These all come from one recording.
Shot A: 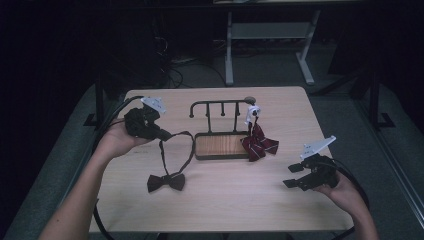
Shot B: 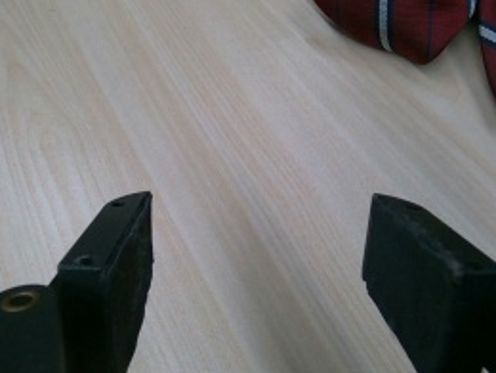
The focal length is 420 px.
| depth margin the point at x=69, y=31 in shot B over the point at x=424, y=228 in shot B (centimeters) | 13.6 |
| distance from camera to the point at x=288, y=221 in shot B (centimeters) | 17.3 |
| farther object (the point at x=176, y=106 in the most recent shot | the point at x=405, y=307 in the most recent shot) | point at x=176, y=106 in the most recent shot |
